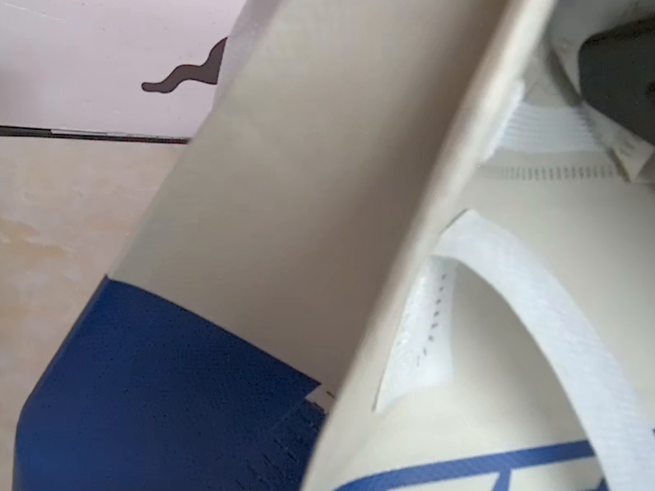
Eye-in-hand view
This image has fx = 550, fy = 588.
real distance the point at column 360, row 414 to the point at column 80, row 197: 325 mm
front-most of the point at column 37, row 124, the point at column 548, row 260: the point at column 548, row 260
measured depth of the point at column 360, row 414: 92 mm
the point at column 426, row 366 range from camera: 101 mm
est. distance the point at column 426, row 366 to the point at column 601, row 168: 59 mm
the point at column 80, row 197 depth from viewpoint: 361 mm
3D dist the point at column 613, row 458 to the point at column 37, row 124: 447 mm
